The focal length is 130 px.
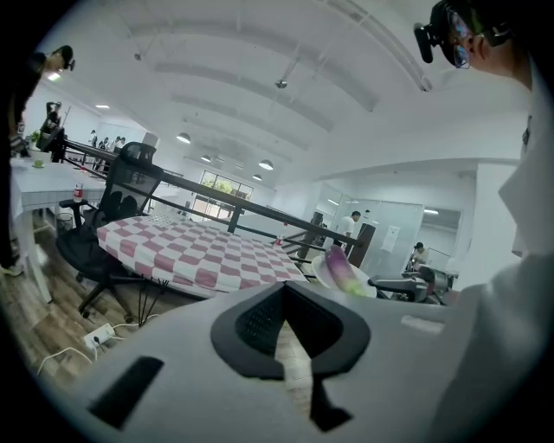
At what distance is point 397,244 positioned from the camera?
2.729 meters

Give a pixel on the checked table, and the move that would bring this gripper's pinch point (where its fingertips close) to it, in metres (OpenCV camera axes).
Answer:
(182,246), offset (-0.500, 0.076, 0.454)

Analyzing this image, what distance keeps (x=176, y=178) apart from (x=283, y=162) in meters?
5.071

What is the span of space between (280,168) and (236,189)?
90.01 inches

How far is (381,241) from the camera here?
317.6 cm

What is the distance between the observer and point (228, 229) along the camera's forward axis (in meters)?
1.154

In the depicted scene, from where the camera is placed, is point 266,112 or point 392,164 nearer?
point 392,164

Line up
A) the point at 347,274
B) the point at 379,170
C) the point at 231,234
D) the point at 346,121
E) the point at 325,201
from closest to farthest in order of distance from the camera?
the point at 347,274 → the point at 231,234 → the point at 379,170 → the point at 346,121 → the point at 325,201

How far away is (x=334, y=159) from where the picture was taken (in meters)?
2.899

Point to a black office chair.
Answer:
(120, 200)

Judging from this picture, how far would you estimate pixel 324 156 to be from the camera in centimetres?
336.9

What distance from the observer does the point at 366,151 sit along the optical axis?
6.660ft

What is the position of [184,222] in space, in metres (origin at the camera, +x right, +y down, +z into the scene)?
(-0.714, 0.017, 0.856)

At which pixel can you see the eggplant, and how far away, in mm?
[340, 265], 233 mm

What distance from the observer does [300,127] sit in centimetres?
354.5

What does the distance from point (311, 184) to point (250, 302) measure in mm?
4386

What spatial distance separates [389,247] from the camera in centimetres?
290.5

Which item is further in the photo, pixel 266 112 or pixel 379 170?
pixel 266 112

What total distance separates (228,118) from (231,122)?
0.184 metres

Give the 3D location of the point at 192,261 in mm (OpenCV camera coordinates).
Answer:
(-375, 177, 487)
